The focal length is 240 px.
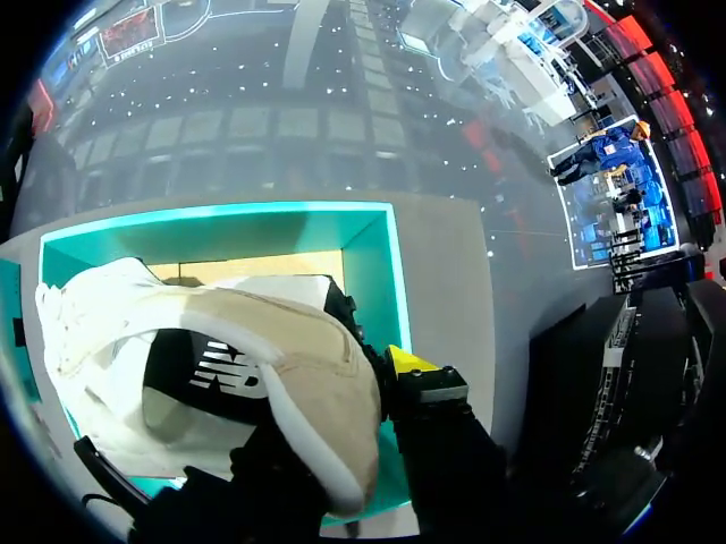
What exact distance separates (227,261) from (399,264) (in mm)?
205

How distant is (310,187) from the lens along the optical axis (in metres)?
0.314

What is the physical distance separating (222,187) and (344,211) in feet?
0.687

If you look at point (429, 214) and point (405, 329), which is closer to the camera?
point (405, 329)

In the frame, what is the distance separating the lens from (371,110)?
1.235ft

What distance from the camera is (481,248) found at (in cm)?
41.6

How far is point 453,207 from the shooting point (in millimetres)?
404

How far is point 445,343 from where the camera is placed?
1.168 ft

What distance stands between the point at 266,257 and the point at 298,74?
1.157 feet

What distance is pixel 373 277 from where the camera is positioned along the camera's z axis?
21.3 cm

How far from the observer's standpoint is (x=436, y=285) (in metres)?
0.365

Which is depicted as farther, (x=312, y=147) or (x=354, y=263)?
(x=312, y=147)

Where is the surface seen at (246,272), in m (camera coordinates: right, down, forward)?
(-0.144, 0.013, 0.259)

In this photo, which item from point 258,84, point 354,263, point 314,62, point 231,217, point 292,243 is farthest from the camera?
point 314,62

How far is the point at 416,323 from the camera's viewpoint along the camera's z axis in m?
0.344

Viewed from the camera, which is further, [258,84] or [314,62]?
[314,62]

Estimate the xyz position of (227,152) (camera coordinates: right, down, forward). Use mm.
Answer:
(-200, -155, 275)

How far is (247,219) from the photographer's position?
15.7 cm

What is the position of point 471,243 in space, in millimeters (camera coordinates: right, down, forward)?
(186, -33, 408)

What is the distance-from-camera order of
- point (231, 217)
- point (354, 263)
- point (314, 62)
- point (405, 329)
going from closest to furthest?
point (231, 217)
point (405, 329)
point (354, 263)
point (314, 62)

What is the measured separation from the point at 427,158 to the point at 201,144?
38.1 centimetres

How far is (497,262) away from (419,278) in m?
0.207

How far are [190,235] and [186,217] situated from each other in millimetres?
37
